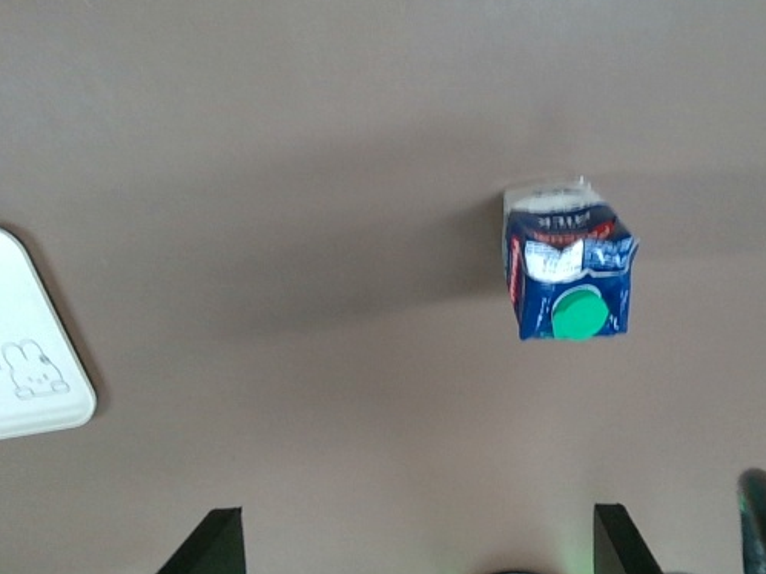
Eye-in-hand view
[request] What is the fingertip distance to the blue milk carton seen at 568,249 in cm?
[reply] 21.0 cm
